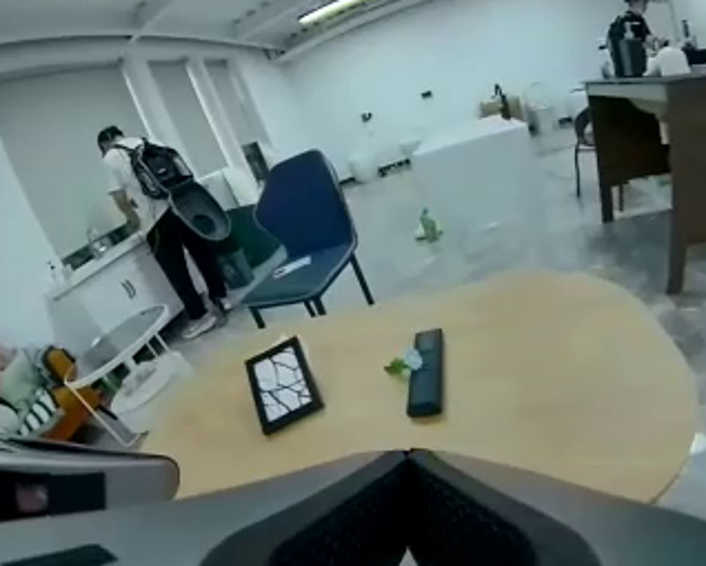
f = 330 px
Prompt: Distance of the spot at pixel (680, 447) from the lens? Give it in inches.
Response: About 8.9 in.

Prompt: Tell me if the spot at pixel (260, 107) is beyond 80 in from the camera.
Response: Yes.

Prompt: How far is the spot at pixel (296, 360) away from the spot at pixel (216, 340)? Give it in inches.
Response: About 74.7 in.

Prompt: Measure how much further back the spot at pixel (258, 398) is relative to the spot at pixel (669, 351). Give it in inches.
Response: About 9.7 in.

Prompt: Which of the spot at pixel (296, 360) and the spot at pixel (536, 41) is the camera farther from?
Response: The spot at pixel (536, 41).

